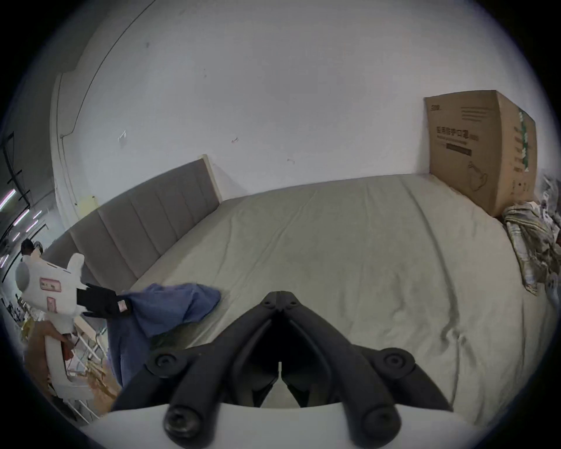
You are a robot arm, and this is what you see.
- camera-to-spot at pixel (182, 125) distance: 97.6 centimeters
- deeper of the spot at pixel (253, 193) and the spot at pixel (405, 159): the spot at pixel (253, 193)
- the spot at pixel (277, 95) depth: 78.0 centimeters
- the spot at pixel (186, 134) depth from viewpoint: 101.1 centimeters
- viewer distance to the spot at pixel (153, 139): 107.8 centimeters
- the spot at pixel (335, 281) depth (from camera): 33.7 centimeters
